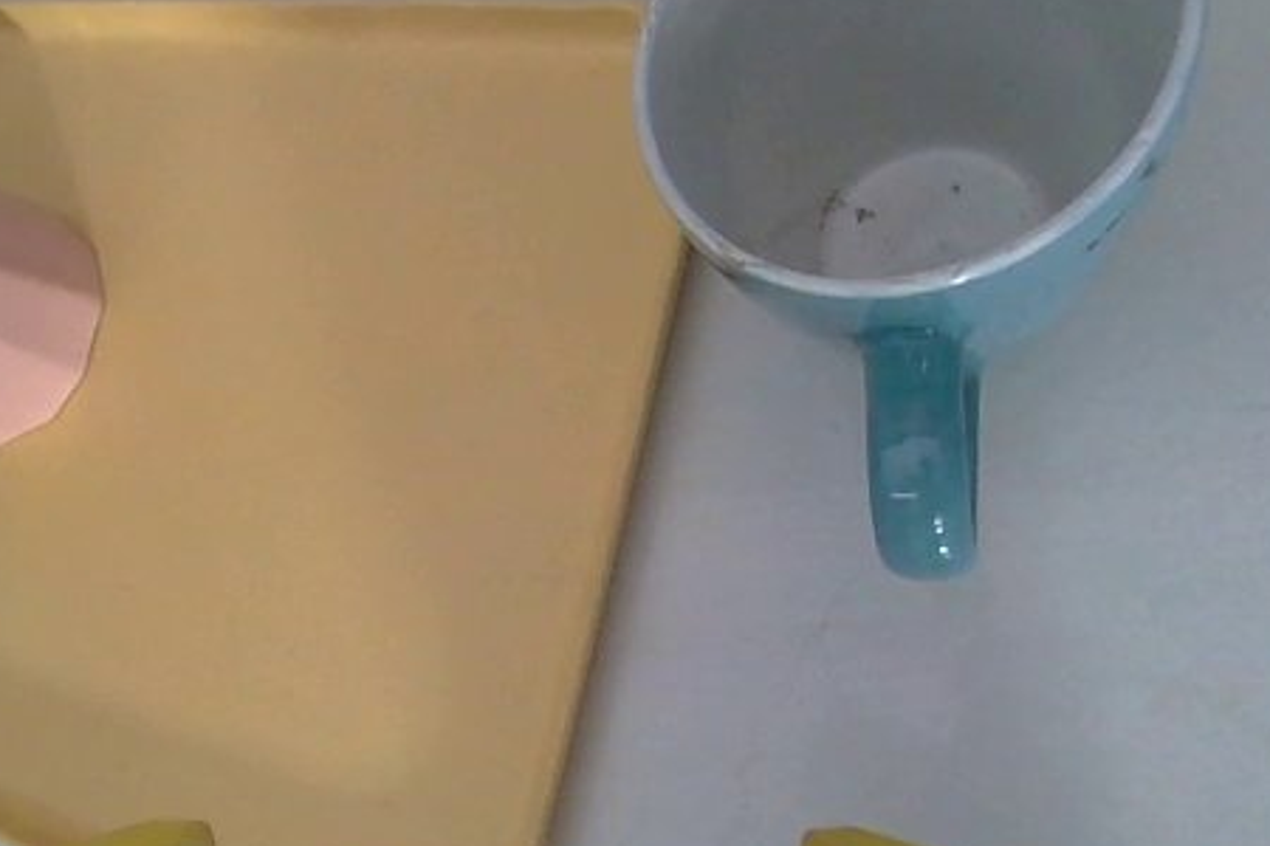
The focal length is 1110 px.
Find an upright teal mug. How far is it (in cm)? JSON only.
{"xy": [921, 57], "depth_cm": 22.4}
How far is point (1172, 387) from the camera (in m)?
0.232
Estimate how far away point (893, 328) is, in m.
0.173
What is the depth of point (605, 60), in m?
0.298
